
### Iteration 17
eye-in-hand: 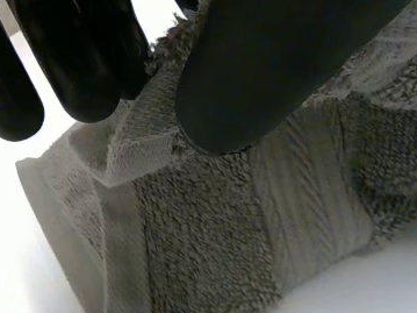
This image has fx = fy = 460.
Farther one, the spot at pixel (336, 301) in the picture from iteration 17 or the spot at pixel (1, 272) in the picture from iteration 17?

spot at pixel (1, 272) in the picture from iteration 17

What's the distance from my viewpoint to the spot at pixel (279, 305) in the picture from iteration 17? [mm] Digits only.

177


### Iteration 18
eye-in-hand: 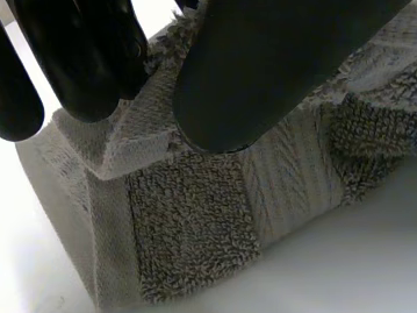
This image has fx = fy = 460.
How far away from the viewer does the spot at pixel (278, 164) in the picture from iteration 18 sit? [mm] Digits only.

178


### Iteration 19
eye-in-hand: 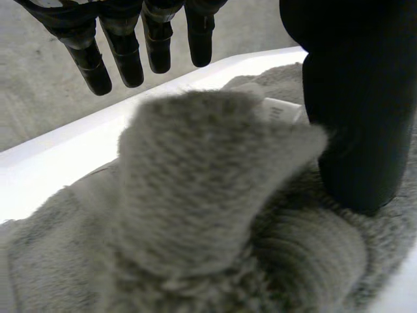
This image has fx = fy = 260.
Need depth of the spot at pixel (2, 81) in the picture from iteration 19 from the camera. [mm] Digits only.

483

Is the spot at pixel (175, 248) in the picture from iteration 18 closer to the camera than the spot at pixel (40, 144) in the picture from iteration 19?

Yes

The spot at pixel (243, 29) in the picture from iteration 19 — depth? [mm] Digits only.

912

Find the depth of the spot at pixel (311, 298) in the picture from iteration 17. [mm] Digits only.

175

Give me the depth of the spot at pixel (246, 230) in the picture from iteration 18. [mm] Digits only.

180

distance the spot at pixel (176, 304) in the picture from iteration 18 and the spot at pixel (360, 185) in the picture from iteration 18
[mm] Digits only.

86

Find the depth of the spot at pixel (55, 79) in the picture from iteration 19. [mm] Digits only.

543

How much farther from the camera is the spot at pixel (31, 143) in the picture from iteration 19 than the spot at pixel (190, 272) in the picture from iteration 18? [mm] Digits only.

315

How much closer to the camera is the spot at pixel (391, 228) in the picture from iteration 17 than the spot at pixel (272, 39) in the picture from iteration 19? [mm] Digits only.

861

